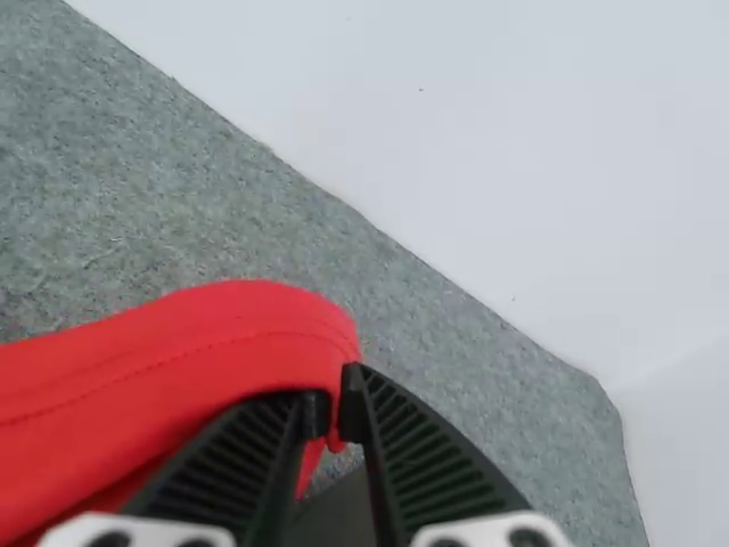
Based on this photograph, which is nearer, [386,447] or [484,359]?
[386,447]

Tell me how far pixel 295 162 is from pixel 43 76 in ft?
0.639

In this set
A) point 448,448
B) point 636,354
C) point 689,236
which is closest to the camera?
point 448,448

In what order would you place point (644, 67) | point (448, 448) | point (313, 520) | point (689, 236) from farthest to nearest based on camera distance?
point (689, 236), point (644, 67), point (313, 520), point (448, 448)

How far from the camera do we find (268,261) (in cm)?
37.5

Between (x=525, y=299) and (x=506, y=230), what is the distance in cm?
9.6

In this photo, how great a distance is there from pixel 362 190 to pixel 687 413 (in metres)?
0.422

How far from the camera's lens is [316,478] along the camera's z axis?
305mm

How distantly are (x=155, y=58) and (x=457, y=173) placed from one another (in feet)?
0.871

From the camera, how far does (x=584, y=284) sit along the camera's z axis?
527 mm

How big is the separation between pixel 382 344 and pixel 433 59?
0.731 ft

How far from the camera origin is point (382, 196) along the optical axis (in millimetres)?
478

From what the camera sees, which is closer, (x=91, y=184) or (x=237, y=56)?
(x=91, y=184)

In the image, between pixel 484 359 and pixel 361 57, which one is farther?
pixel 484 359

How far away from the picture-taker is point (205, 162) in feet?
1.278

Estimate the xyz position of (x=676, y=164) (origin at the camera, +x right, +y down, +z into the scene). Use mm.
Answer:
(250, -91, 429)

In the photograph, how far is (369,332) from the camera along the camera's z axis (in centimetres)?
40.5

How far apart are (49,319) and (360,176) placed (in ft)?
0.919

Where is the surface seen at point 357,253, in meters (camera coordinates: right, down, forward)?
(-0.017, -0.018, 0.449)

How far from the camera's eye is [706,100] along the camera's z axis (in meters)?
0.391

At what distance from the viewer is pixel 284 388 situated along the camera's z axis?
120 millimetres

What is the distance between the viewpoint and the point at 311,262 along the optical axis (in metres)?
0.404

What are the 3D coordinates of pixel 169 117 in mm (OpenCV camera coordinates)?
(-156, -118, 389)
